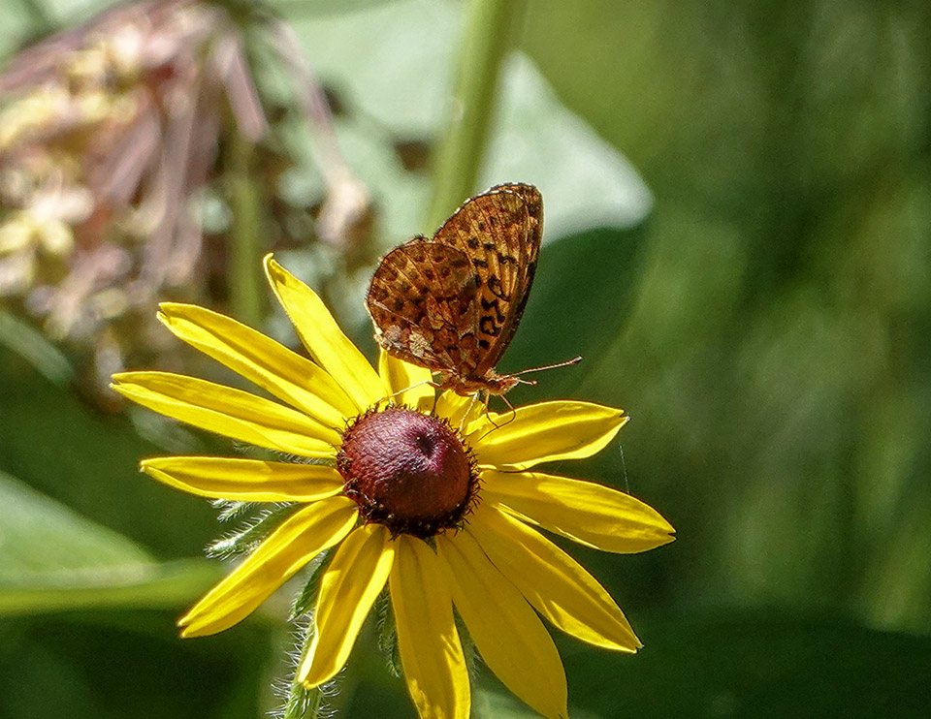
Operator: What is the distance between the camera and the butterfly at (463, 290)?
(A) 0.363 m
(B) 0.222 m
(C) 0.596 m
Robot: B
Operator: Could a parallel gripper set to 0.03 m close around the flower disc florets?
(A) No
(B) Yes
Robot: B
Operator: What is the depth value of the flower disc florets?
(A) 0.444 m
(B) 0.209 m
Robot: B
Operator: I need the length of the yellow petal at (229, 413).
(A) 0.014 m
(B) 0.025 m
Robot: B
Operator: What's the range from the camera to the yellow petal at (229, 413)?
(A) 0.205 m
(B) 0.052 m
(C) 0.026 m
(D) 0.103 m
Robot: A
